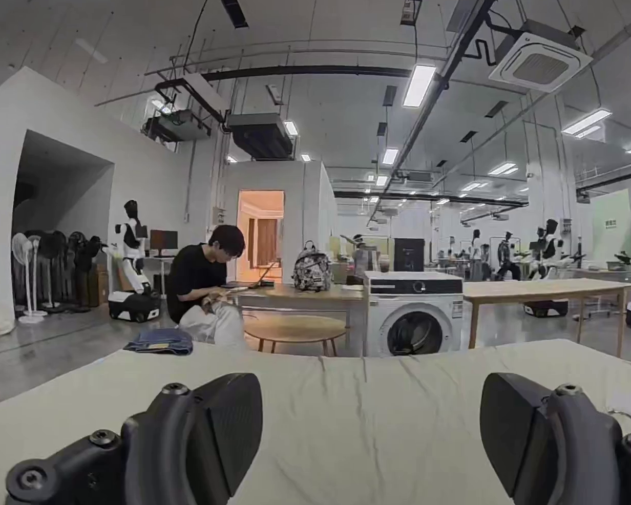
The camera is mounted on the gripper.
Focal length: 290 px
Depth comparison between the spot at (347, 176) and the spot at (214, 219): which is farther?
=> the spot at (347, 176)
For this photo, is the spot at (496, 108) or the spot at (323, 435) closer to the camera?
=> the spot at (323, 435)
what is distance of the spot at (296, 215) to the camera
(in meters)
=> approx. 6.87m
